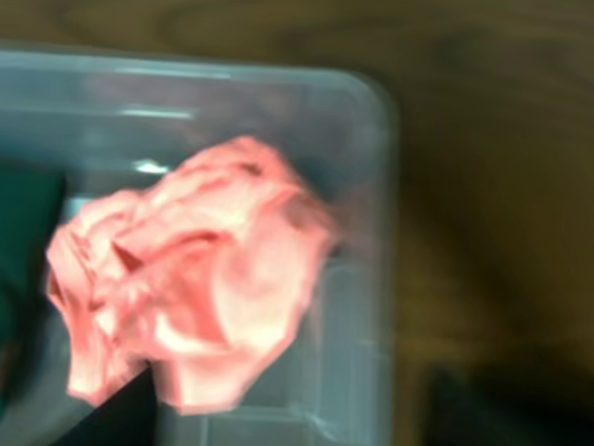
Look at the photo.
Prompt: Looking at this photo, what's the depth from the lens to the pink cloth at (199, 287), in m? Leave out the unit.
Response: 0.256

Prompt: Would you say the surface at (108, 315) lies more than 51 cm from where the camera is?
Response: no

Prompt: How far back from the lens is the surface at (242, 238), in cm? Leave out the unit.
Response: 26.1

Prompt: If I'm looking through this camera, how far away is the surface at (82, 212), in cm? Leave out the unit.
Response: 29.1

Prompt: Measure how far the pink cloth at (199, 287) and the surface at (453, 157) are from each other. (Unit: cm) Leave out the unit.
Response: 24.0

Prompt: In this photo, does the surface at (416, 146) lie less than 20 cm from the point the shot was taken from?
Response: no

